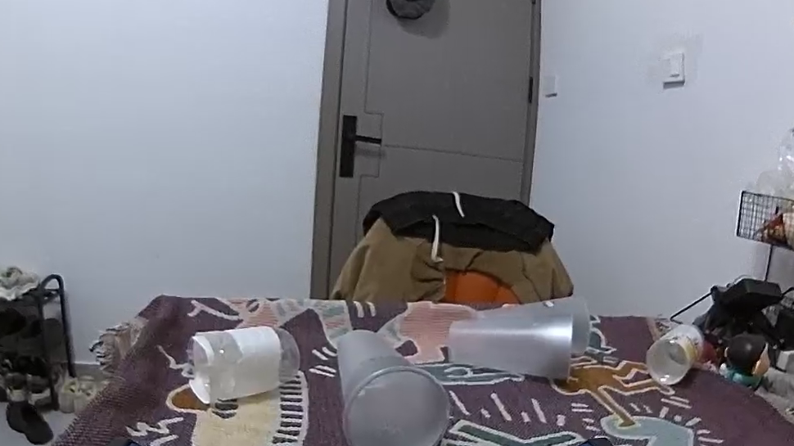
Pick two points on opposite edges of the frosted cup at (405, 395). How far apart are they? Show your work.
Physical span ~ 8.6 cm
Opposite edges: (341, 400), (447, 392)
Apparent span = sqrt((447 - 341)**2 + (400 - 392)**2) = 106 px
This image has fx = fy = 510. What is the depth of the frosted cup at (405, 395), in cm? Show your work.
Depth = focal length * physical span / apparent span = 510 * 8.6 / 106 = 41.4 cm
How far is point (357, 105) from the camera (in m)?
1.832
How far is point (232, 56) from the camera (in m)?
1.703
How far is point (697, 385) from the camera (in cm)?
56.6
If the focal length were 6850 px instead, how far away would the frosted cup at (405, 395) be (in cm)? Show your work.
Depth = focal length * physical span / apparent span = 6850 * 8.6 / 106 = 555.8 cm
